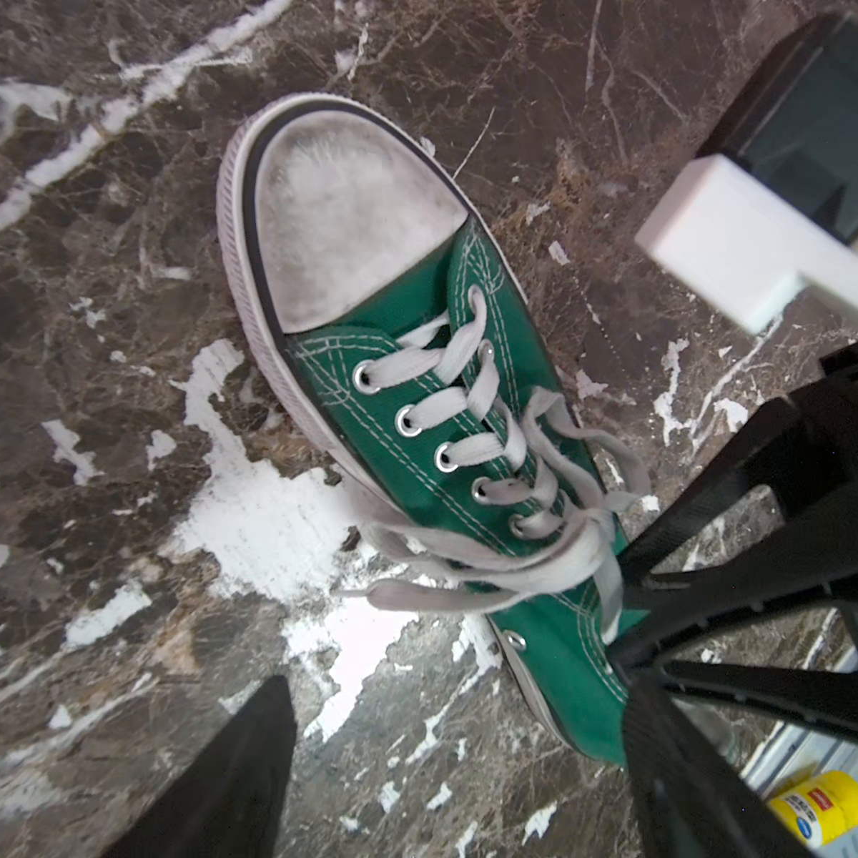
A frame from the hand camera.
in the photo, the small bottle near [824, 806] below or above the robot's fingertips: Below
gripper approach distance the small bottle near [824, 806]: 4 inches
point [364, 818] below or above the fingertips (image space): Below
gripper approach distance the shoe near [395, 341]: 3 inches
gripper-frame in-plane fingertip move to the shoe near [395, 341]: Left: 1 inch, up: 2 inches
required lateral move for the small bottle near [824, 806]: Right
